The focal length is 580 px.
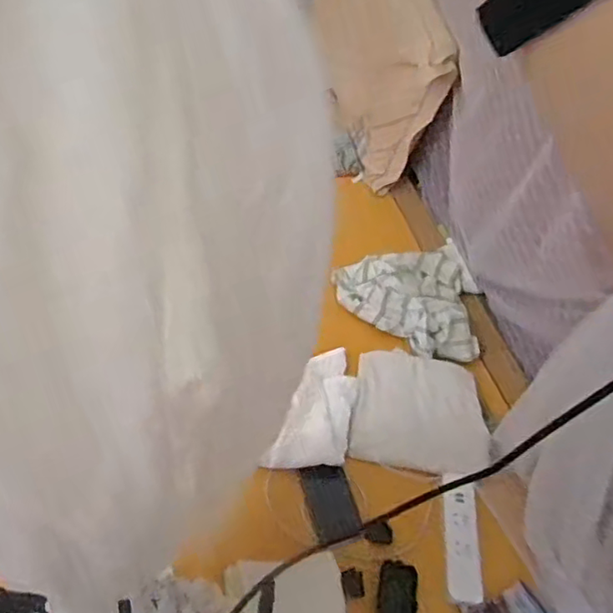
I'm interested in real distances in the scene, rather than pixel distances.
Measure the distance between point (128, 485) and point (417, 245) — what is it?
105.5 cm

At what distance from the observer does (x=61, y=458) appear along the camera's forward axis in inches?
12.58

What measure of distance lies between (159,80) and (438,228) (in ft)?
3.73

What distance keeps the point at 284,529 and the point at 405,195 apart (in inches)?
31.85

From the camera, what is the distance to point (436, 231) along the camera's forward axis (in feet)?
4.35

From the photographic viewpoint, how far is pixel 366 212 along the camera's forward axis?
55.40 inches

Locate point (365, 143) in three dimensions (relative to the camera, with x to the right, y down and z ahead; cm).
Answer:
(12.9, -38.9, 139.9)

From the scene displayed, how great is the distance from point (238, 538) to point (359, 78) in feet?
3.45

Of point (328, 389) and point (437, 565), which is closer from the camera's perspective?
point (437, 565)

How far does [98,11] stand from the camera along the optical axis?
0.20 metres

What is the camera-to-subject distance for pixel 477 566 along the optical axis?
89.6 cm

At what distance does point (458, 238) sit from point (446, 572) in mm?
642

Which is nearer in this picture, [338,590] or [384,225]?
[338,590]

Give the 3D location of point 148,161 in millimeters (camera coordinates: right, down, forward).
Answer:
(-72, -66, 249)

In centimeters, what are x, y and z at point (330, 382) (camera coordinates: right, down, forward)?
(3.4, 13.2, 105.1)

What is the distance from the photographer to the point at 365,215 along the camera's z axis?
1.41 m

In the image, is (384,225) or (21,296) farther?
(384,225)

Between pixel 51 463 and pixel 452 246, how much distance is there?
1.04 m

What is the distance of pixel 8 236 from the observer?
0.686 ft

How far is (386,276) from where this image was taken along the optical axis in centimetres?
120.5

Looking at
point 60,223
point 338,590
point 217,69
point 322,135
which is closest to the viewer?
point 60,223

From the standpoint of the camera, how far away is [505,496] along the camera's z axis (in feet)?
3.10

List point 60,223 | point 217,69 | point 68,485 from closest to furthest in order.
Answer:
point 60,223
point 217,69
point 68,485
